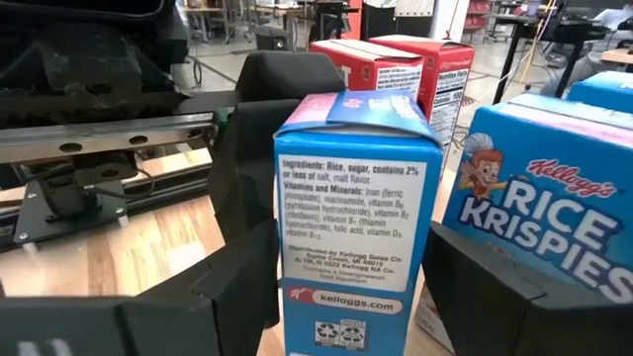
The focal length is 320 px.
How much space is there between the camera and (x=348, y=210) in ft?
0.283

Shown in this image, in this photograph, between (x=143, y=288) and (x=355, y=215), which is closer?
(x=355, y=215)

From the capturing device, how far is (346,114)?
0.302 ft

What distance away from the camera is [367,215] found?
0.085 meters

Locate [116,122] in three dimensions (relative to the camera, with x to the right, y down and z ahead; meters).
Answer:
(-0.070, -0.020, 0.109)

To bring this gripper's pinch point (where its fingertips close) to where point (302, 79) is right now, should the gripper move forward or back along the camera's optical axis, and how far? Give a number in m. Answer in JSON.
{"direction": "forward", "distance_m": 0.025}

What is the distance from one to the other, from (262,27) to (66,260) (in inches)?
204.00

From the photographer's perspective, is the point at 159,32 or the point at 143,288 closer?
the point at 159,32

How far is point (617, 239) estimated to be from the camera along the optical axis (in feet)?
0.312

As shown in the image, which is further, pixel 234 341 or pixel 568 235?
pixel 568 235

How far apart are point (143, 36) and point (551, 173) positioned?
0.140m

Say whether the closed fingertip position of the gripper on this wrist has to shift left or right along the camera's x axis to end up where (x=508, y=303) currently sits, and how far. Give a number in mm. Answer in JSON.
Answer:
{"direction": "right", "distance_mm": 26}

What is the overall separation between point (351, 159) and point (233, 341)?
1.90 inches

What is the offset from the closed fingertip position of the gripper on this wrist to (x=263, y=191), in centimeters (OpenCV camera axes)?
(-3.2, -1.4, 1.5)

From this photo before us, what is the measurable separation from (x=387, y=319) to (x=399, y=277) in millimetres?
17

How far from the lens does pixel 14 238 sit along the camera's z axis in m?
0.398

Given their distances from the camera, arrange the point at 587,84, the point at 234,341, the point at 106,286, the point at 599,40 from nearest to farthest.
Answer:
the point at 234,341
the point at 587,84
the point at 106,286
the point at 599,40

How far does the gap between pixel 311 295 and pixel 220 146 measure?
2.76 inches

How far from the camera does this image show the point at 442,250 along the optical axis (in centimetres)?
8.9

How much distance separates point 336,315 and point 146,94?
0.096m

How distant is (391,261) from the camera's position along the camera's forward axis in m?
0.090

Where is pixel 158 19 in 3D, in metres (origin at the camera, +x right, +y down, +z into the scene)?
(-0.050, -0.050, 0.099)

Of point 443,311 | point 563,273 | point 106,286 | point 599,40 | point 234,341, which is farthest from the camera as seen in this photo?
point 599,40

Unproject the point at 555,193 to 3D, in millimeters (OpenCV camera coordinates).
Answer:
(77, 4, 105)

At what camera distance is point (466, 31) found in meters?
5.844

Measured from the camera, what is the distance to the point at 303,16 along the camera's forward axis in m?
4.833

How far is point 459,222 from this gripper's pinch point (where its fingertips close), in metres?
0.057
